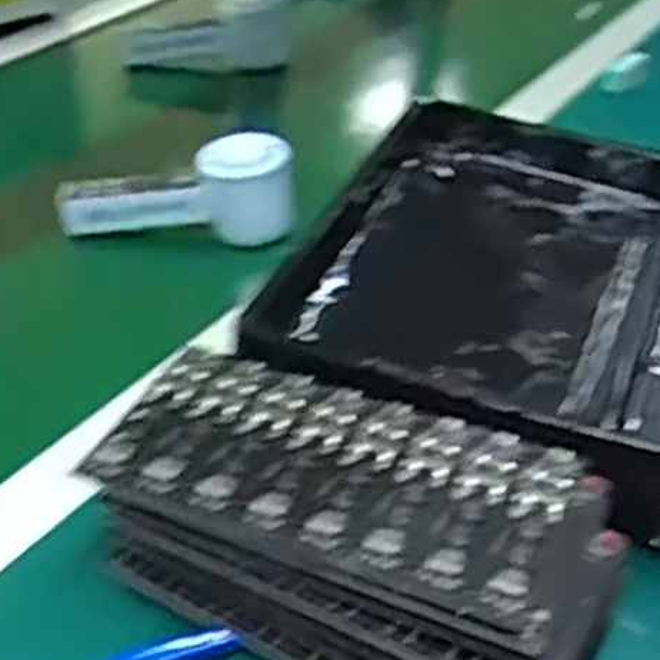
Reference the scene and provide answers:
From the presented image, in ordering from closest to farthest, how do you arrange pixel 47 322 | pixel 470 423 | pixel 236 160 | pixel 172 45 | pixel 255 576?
pixel 255 576, pixel 470 423, pixel 236 160, pixel 47 322, pixel 172 45

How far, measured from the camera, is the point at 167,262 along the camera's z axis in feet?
2.60

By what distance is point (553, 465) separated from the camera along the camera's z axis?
0.47m

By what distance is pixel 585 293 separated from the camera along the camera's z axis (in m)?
0.63

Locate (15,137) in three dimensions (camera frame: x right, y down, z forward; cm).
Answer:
(-30.5, -18.6, 105.7)

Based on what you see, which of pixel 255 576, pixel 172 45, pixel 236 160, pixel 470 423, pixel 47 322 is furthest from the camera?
pixel 172 45

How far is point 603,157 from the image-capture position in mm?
698

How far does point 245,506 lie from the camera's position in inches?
17.39

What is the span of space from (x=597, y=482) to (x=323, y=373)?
0.14 metres

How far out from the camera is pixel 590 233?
0.67 meters

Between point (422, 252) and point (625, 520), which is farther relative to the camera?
point (422, 252)

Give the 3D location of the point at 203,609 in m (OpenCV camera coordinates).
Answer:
(-0.054, 0.119, 0.465)

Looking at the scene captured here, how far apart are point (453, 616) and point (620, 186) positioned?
1.231 feet

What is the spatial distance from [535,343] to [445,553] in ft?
0.61

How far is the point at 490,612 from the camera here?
0.40 metres

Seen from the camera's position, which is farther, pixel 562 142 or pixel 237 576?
pixel 562 142

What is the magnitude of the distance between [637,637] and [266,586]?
165 millimetres

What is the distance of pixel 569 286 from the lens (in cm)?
63.1

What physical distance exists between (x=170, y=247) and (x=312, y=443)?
33.9 cm

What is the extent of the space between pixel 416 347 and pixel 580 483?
10.99 inches

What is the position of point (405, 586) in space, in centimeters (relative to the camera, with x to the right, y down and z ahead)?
(2.9, 9.8, 41.6)

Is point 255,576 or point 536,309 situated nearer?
point 255,576

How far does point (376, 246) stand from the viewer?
0.70 metres
